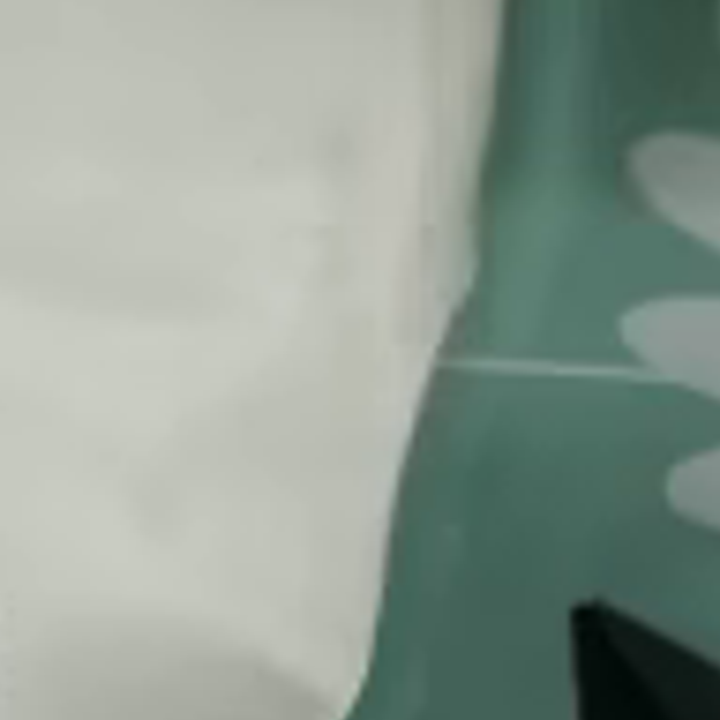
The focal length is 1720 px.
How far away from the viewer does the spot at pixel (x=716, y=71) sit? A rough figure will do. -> About 184 mm from the camera.
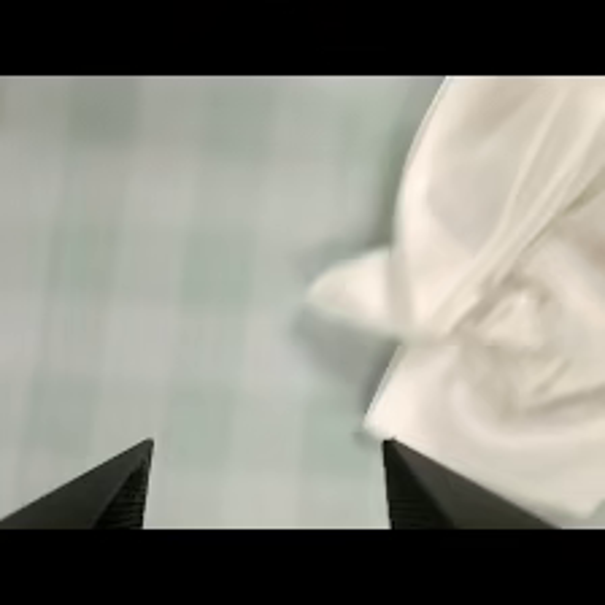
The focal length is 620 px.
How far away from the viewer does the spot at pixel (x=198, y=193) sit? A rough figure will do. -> About 367 mm from the camera.
